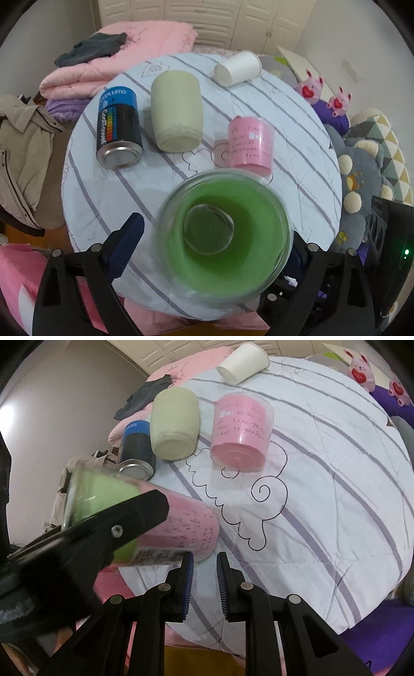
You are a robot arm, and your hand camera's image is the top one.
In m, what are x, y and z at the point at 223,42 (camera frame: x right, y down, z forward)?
(0.227, -1.482, 1.401)

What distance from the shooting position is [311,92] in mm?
489

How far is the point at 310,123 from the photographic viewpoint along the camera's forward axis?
29.3 cm

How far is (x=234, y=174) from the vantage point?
78 mm

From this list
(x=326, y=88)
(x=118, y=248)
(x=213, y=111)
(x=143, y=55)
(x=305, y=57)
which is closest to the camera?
(x=118, y=248)

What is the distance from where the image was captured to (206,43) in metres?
1.418

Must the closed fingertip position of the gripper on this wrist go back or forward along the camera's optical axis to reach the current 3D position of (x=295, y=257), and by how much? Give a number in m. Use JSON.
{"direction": "back", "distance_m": 0.065}

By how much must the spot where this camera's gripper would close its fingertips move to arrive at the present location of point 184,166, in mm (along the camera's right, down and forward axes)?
(-25, -39, 87)

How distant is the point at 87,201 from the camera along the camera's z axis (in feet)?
0.574

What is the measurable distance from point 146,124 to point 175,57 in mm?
231

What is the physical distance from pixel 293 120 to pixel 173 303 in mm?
376

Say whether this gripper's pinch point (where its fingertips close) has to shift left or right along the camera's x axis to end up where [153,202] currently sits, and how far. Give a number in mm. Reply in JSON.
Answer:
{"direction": "left", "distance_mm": 62}

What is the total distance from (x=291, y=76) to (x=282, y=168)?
1057 mm

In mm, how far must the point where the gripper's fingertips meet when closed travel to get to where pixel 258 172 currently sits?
96

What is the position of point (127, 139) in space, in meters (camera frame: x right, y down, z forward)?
(-0.086, -0.034, 0.165)

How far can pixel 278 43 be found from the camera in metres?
1.284

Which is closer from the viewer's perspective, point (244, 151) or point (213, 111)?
point (244, 151)

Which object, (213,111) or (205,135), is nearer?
(205,135)

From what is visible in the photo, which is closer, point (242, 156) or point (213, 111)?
point (242, 156)

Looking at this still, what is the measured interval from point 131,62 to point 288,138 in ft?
2.439

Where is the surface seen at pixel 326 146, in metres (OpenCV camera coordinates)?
(0.272, -0.052, 0.274)

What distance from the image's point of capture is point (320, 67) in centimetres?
97.0

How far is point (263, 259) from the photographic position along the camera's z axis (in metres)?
0.079

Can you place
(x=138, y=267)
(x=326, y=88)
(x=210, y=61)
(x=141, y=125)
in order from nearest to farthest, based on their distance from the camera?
(x=138, y=267) < (x=141, y=125) < (x=210, y=61) < (x=326, y=88)

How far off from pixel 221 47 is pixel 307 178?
6.271 feet

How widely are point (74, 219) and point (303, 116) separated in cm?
47.5

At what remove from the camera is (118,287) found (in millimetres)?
140
